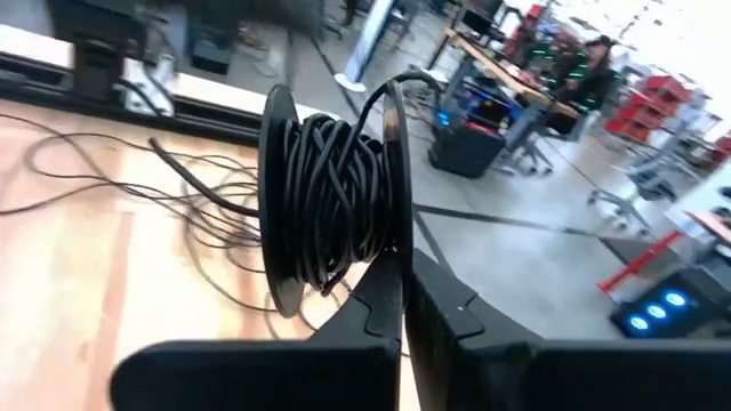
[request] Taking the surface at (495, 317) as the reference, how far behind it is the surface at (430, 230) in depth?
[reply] It's 2.05 m farther away.
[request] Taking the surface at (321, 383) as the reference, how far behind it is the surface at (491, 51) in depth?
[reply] It's 3.24 m farther away.
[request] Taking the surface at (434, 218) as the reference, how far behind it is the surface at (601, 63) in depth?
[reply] It's 0.93 m farther away.
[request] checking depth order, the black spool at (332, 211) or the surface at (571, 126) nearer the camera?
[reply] The black spool at (332, 211), I think.
